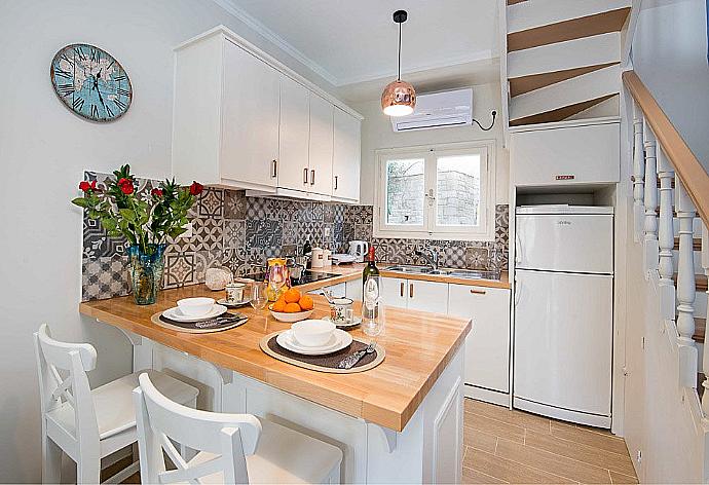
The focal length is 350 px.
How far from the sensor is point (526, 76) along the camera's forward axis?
2441 mm

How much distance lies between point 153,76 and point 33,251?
112 centimetres

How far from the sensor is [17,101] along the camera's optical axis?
147 centimetres

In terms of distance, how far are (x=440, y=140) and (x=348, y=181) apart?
1.07 meters

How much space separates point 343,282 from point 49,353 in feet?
6.24

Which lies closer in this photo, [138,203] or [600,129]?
[138,203]

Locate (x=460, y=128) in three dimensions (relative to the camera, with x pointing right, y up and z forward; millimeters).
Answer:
(1055, 1126, 3443)

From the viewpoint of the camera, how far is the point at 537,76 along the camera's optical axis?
8.18 feet

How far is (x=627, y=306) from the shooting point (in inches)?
85.2

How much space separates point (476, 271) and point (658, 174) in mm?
1847

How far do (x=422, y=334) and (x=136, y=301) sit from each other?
4.53ft

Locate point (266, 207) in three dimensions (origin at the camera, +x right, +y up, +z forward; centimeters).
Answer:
(-72, 29, 283)

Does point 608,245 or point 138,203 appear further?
point 608,245

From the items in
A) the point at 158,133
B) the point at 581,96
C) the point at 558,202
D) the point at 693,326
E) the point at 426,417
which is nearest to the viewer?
the point at 426,417

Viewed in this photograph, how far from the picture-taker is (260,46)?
2.63 metres

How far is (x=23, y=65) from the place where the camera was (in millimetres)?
1485

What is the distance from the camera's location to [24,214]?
4.94 ft

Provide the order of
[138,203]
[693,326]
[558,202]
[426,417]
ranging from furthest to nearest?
[558,202] > [138,203] > [693,326] > [426,417]

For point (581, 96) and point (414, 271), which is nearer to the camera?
point (581, 96)

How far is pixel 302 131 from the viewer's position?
8.55 feet

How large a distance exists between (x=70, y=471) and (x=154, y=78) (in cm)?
207

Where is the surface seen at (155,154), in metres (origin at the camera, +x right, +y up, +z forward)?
(-1.16, 0.51, 2.02)

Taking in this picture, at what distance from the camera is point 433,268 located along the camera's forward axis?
3.48 metres
